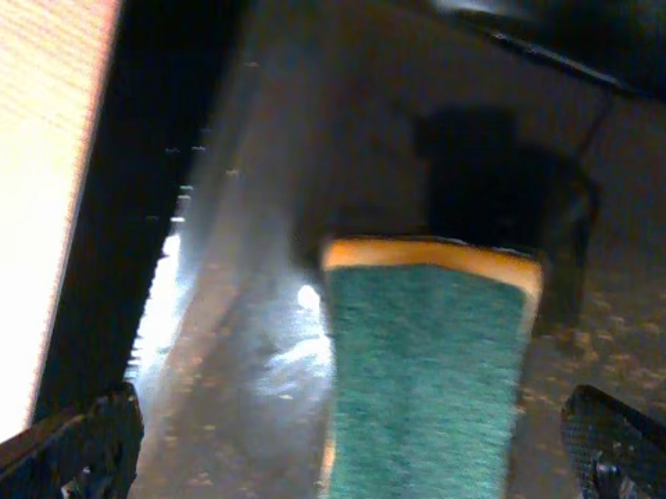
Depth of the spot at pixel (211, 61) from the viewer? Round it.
13 cm
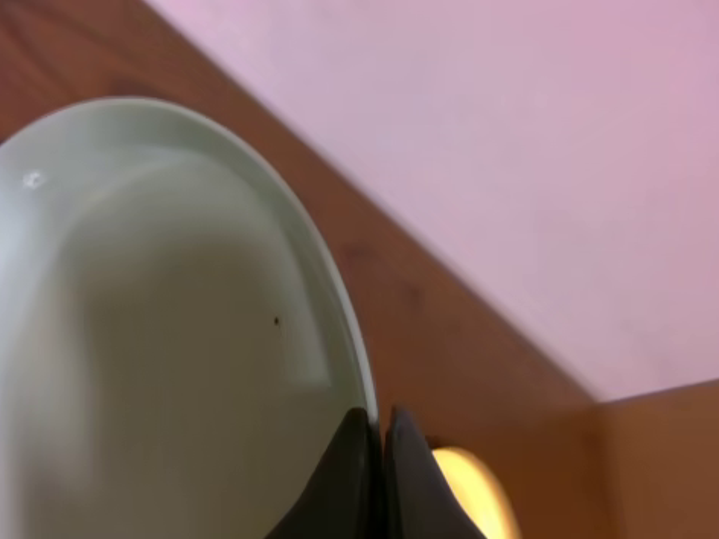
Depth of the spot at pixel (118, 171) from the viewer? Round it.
12 cm
